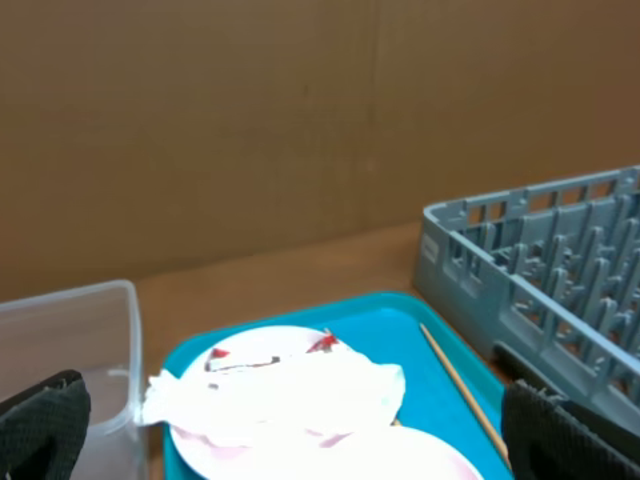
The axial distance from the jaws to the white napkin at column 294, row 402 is 0.20 m.
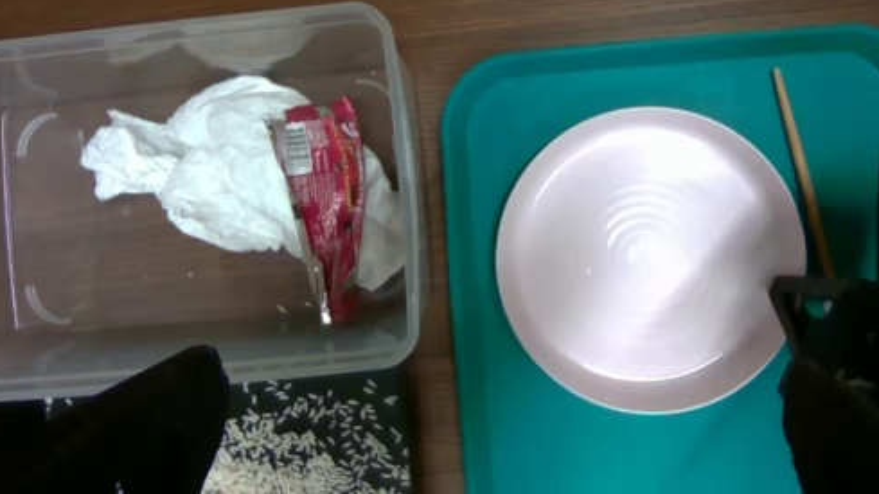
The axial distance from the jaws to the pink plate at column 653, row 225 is 0.25 m.
